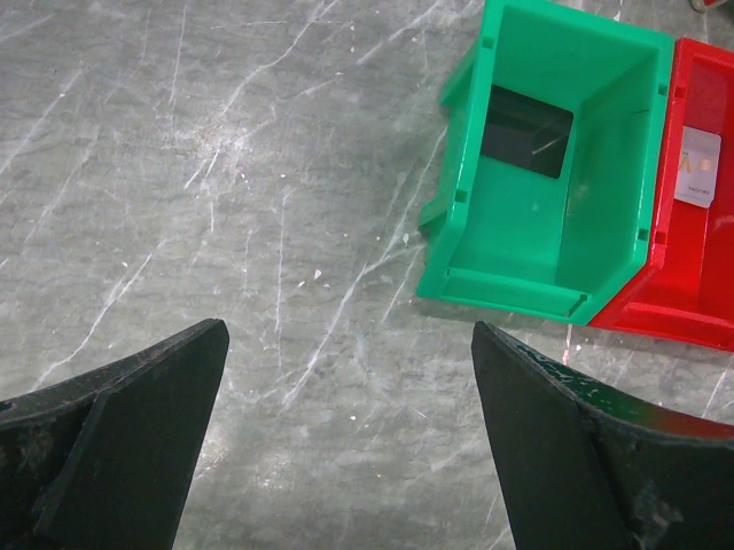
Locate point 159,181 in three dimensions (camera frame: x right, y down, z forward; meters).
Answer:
(-0.138, -0.065, 0.299)

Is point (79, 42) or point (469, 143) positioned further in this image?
point (79, 42)

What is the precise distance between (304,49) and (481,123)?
0.148 meters

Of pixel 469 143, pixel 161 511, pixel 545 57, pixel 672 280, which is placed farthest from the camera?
pixel 672 280

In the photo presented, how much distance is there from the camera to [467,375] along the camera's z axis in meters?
0.322

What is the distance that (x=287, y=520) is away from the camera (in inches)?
11.86

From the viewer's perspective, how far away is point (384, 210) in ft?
1.046

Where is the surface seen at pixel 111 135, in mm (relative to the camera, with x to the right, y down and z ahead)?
(-169, -95, 296)

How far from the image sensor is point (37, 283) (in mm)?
286

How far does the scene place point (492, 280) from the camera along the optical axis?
0.914 ft

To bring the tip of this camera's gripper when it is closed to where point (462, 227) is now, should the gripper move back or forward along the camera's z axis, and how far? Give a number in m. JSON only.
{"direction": "forward", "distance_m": 0.096}

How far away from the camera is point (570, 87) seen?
31.3cm

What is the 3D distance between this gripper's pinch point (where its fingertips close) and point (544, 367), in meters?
0.061

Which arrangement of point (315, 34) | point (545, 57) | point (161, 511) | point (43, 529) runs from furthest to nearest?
point (315, 34)
point (545, 57)
point (161, 511)
point (43, 529)

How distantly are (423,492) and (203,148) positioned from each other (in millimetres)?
283

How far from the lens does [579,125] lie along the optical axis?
335mm

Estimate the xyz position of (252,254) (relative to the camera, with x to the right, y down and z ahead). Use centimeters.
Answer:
(-7.7, -1.6, 30.5)

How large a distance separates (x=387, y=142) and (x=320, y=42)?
3.35 inches

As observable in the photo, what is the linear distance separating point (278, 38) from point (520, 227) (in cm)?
22.0

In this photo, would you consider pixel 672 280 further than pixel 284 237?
Yes

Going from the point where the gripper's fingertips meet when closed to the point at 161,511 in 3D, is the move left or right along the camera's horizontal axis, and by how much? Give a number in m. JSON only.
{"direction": "left", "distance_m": 0.049}

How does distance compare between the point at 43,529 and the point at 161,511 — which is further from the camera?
the point at 161,511

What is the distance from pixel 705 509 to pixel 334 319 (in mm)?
266

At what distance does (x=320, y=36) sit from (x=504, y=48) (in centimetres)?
12.7

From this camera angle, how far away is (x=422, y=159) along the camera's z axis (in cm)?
32.4

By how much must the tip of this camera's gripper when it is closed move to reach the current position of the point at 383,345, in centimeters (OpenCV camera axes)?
(1.1, 2.8, 16.5)

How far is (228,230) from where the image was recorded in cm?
30.4
